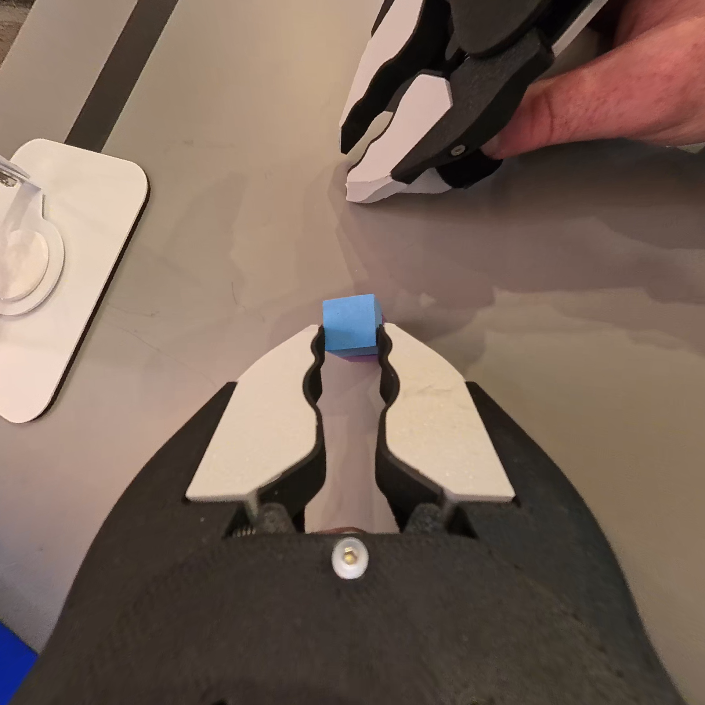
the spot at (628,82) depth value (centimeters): 11.1
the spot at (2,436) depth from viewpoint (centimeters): 23.4
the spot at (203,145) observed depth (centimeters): 23.7
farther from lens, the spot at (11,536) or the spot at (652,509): spot at (11,536)
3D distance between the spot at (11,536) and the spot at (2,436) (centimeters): 7.5
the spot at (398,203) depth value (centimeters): 19.7
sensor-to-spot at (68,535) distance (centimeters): 20.9
